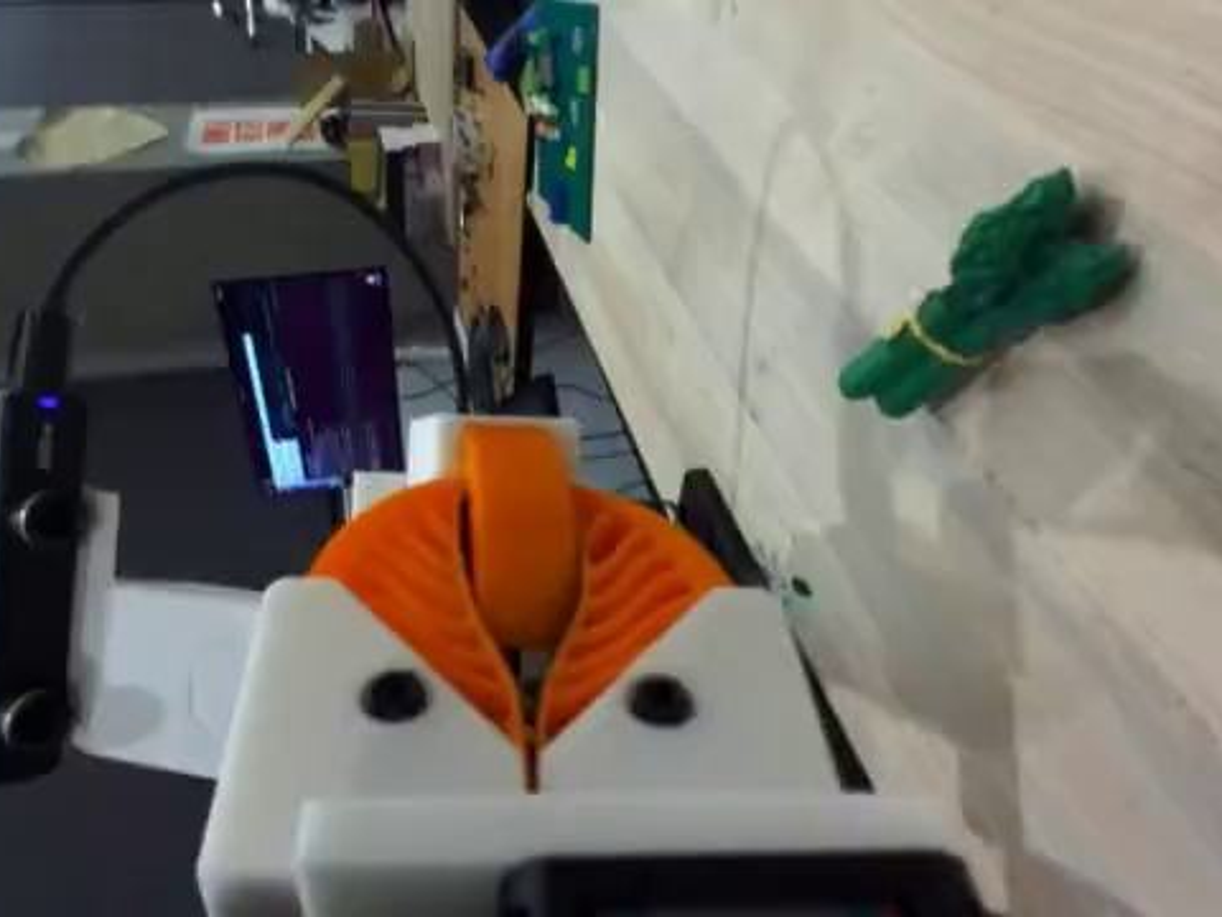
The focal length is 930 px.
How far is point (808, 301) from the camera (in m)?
0.38
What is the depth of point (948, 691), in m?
0.31
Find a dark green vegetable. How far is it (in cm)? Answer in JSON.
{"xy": [991, 289], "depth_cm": 23.6}
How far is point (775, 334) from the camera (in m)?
0.41
